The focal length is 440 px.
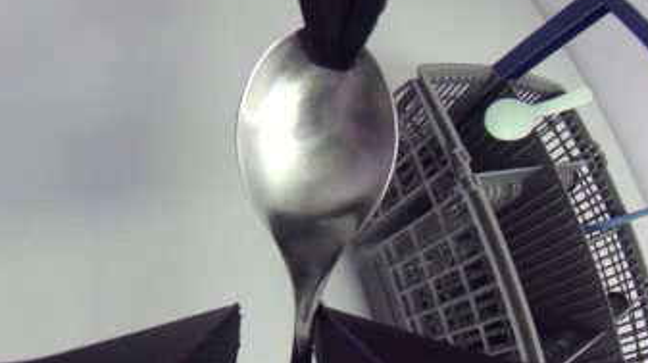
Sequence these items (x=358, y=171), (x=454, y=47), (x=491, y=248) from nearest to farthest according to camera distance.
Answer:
(x=358, y=171) < (x=491, y=248) < (x=454, y=47)

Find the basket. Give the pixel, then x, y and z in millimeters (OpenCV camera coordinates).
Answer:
[493, 279], at (74, 42, 177)

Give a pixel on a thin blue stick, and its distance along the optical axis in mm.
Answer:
[639, 214], 233 mm

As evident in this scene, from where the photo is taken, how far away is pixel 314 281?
107mm

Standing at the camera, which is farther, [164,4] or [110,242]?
[164,4]

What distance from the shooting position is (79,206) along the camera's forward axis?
22.2 centimetres

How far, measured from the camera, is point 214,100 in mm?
295

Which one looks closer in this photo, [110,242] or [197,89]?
[110,242]

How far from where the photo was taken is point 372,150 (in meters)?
0.113

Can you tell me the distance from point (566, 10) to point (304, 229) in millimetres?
184

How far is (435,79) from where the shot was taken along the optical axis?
0.721ft

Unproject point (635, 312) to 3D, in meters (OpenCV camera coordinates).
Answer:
(0.219, 0.086, 0.238)

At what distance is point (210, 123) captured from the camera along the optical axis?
28.5 cm

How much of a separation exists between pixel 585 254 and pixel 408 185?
108 millimetres

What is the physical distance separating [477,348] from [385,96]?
138mm

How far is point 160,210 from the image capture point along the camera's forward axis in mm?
242

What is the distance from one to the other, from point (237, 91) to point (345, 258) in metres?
0.140

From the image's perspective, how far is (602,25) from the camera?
0.578 meters

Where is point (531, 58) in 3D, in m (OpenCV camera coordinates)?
(0.118, -0.070, 0.221)
